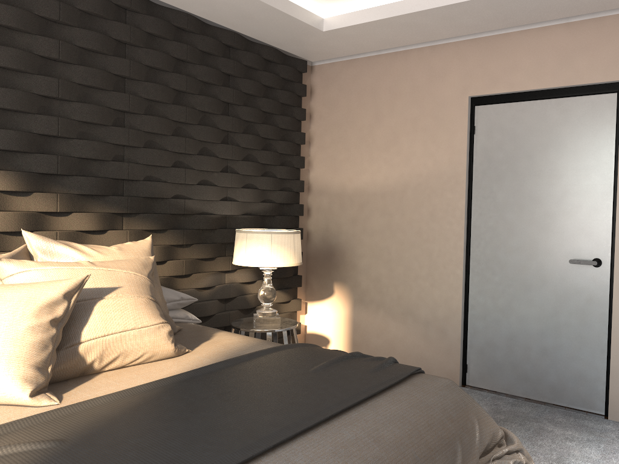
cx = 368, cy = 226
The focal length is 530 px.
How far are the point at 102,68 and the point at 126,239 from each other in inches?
38.5

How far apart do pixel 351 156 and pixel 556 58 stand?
67.9 inches

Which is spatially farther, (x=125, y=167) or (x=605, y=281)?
(x=605, y=281)

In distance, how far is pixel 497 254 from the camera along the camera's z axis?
3745mm

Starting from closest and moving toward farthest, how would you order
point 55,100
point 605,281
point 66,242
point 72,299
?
1. point 72,299
2. point 66,242
3. point 55,100
4. point 605,281

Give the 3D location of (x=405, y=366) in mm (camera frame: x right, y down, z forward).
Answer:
(157, 592, 2252)

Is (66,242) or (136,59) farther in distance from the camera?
(136,59)

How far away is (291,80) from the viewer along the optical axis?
4293 mm

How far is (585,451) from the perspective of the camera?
9.32 ft

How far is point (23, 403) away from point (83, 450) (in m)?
0.44

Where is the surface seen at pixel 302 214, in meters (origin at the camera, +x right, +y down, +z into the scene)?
(-0.55, -0.10, 4.45)

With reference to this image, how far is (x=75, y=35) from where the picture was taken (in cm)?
285

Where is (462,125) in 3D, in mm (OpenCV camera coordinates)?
(679, -726, 3832)

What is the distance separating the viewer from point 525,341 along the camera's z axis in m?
3.64

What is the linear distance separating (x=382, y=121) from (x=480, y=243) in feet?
4.09

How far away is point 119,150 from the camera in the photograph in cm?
311

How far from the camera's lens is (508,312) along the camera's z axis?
3.71 metres

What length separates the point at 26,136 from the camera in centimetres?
265

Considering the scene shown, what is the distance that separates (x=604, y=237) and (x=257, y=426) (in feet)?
8.62

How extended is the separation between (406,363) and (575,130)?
82.1 inches

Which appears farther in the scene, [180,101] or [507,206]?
[507,206]

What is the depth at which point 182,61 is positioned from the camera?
3.45m

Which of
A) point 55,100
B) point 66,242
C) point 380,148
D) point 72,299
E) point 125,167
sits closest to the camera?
point 72,299
